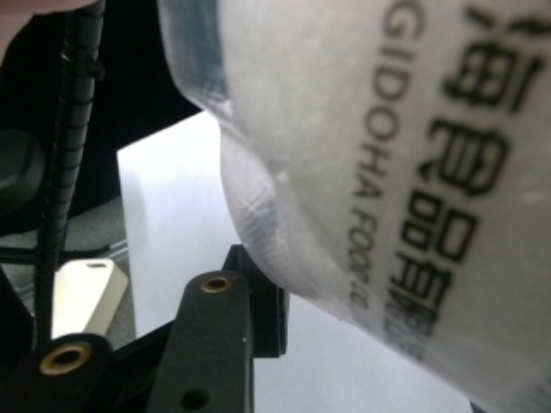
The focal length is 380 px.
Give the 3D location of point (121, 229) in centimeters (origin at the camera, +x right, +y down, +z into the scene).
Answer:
(-52.0, 7.9, 132.7)

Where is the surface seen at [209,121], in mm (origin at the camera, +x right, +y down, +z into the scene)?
(-64, -83, 373)

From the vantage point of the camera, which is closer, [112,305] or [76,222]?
[112,305]

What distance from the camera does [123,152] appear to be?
388 millimetres

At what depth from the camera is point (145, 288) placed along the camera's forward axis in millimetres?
264

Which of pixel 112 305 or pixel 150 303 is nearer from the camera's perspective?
pixel 150 303

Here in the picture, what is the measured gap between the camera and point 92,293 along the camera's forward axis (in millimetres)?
1123

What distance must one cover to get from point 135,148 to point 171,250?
150 millimetres

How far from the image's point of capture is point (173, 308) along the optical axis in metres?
0.246

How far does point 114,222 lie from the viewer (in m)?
1.362

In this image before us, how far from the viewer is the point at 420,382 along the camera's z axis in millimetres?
169

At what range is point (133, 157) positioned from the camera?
1.234 feet

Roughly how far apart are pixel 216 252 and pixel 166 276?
3.8 centimetres

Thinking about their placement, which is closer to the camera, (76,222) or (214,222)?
(214,222)

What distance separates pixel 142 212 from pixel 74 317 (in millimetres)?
936

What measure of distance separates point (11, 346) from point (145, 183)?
0.518 ft

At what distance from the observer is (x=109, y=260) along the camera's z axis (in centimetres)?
119.8
